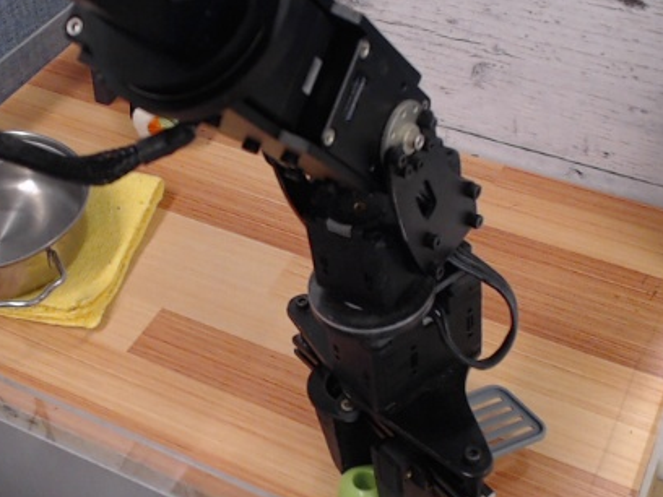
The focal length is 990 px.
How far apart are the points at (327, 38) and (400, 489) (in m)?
0.174
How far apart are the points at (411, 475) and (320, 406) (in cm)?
4.8
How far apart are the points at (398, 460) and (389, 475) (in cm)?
1.1
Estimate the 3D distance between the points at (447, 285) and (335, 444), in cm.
9.7
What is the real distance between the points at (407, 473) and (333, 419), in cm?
4.3
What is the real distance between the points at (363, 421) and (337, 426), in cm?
1.4
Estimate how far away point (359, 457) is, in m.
0.389
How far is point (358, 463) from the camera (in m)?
0.391
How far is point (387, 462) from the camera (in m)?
0.335
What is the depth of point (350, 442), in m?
0.379
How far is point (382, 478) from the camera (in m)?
0.348
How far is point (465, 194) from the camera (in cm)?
29.0
